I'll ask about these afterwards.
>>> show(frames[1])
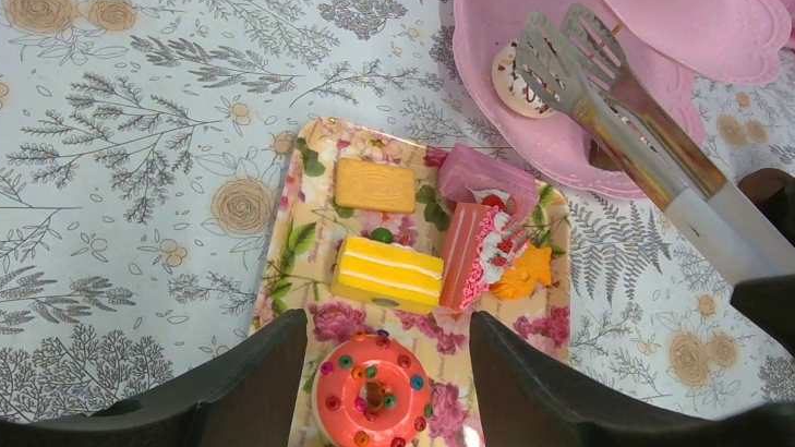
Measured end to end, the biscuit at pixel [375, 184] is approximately 5.6 cm.
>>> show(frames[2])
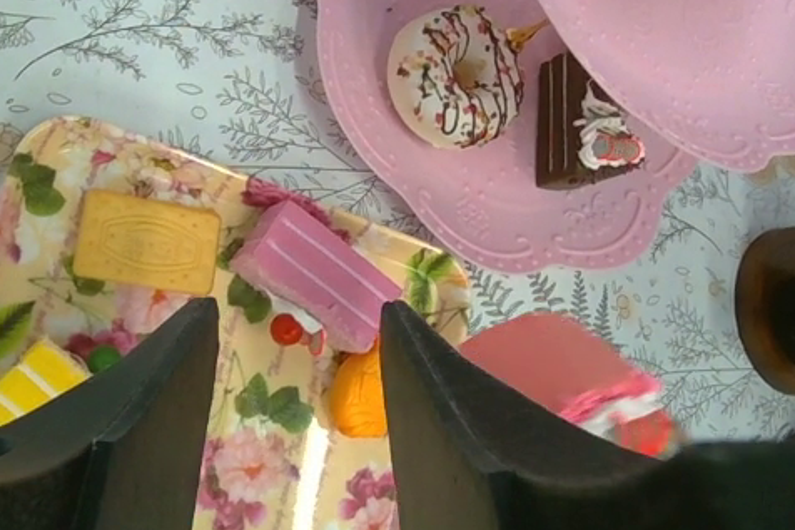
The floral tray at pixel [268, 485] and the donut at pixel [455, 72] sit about 20.6 cm from each other.
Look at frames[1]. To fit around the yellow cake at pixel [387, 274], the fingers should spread 3.8 cm.
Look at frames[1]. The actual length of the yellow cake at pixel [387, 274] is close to 6.6 cm.
